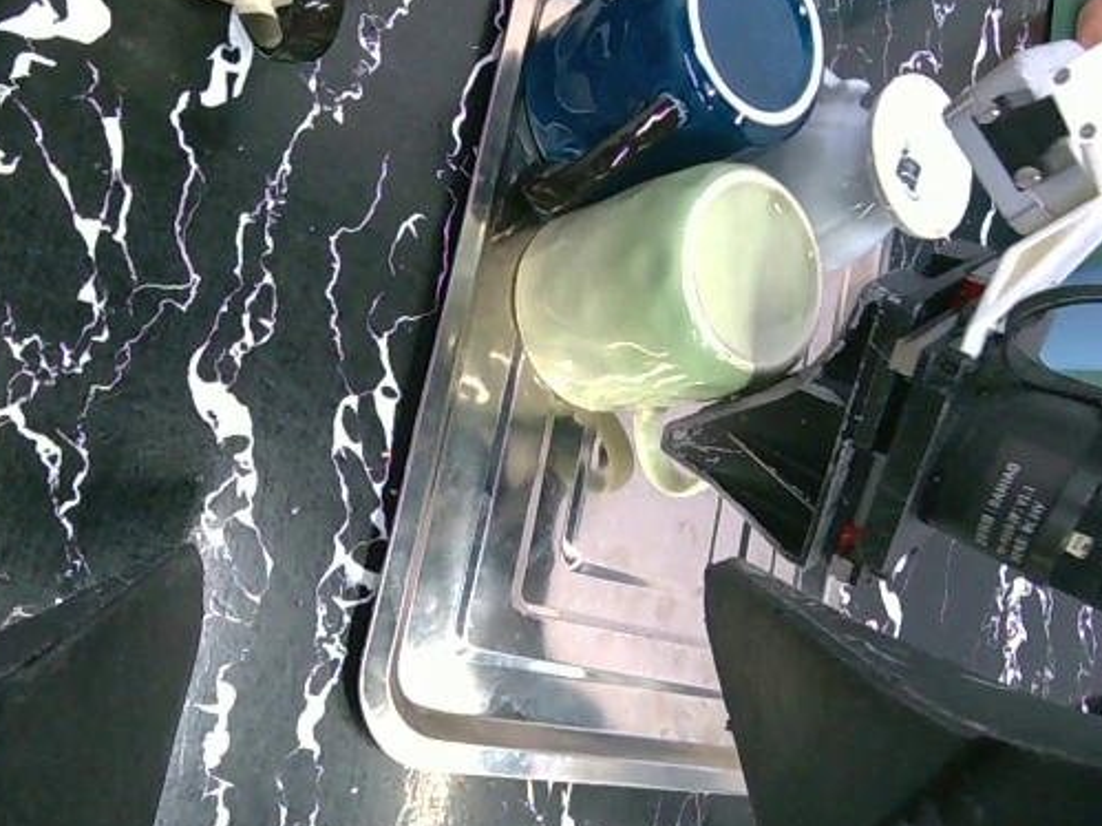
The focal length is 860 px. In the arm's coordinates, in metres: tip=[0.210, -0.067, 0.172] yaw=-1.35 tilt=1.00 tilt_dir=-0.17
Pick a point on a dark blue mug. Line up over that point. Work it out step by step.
Dark blue mug: pixel (690, 62)
Spot straight below the gripper: (212, 522)
Error right in the picture ≈ 0.136 m
Error up in the picture ≈ 0.159 m
Picture right, in the arm's axes = (cos(yaw), sin(yaw)) = (cos(-1.35), sin(-1.35)) = (0.219, -0.976)
Picture up, in the arm's axes = (-sin(yaw), cos(yaw)) = (0.976, 0.219)
Move = error right * picture right + error up * picture up = 0.136 * (0.219, -0.976) + 0.159 * (0.976, 0.219) = (0.185, -0.098) m
Target = tip + move = (0.210, -0.067) + (0.185, -0.098) = (0.395, -0.165) m
Length of the move = sqrt(0.185^2 + (-0.098)^2) = 0.209 m
Lined up already (within 0.02 m)? 0.209 >= 0.02, so no
